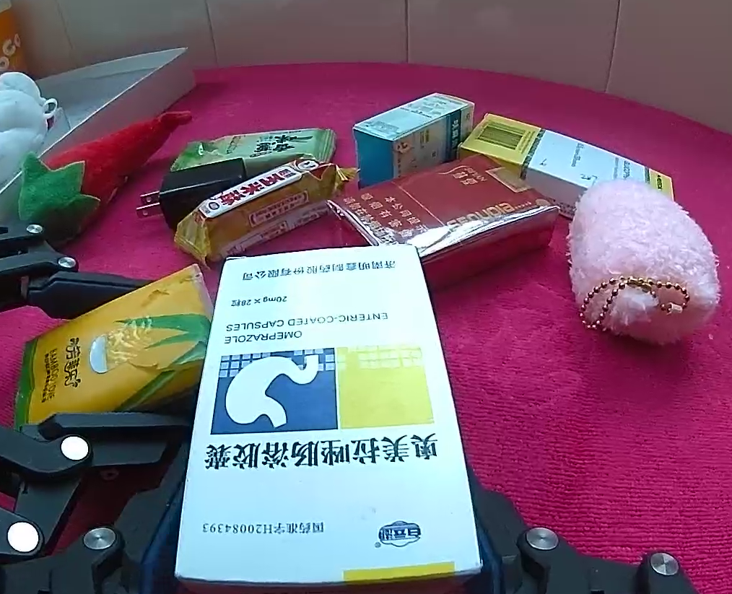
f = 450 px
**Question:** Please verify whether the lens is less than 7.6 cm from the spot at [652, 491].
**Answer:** nope

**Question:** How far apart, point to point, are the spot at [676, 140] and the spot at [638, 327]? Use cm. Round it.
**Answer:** 28 cm

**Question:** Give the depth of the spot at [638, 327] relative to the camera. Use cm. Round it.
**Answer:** About 13 cm.

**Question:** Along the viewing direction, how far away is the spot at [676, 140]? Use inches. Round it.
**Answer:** It's roughly 12 in from the lens.

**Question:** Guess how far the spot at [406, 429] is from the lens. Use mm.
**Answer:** The spot at [406, 429] sits about 79 mm away.

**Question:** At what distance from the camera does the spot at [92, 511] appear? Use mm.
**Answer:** Maybe 108 mm.

